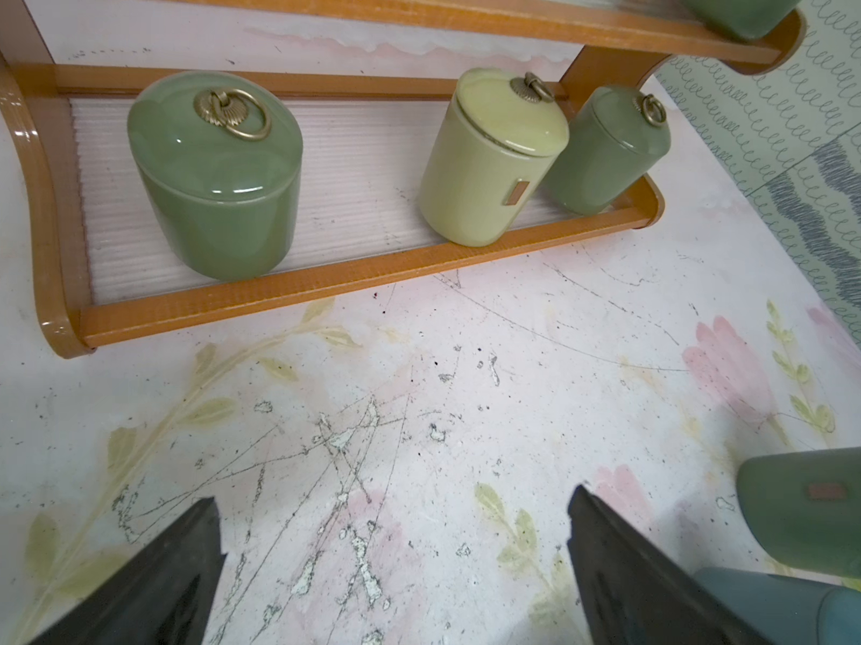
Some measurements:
(1) The sage green canister at (216,142): how wide?
Solution: To fit around the sage green canister at (216,142), the fingers should spread 7.3 cm.
(2) how far away is the small tan label at (521,184) from the camera in this shot
Solution: Relative to the camera, the small tan label at (521,184) sits at a depth of 23.1 cm.
